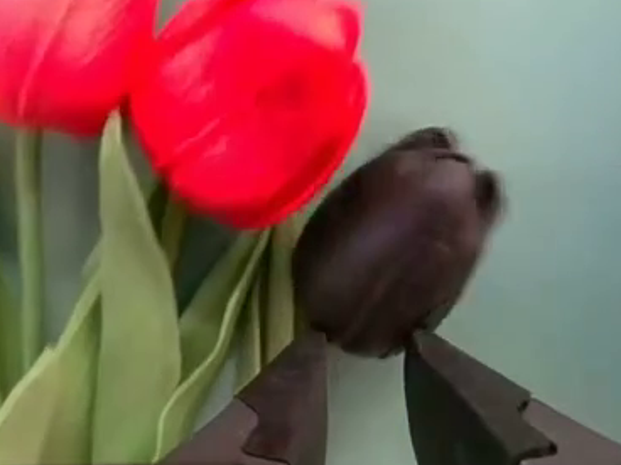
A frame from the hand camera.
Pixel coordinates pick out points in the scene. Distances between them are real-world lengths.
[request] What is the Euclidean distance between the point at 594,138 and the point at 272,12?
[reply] 7 centimetres.
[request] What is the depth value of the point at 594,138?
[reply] 12 centimetres.
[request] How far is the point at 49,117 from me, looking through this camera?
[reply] 9 centimetres.
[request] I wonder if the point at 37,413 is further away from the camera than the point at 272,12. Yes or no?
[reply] Yes.
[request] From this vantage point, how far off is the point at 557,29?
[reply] 11 centimetres.
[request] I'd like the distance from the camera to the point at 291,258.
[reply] 11 centimetres.
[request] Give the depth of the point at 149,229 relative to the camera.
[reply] 10 centimetres.
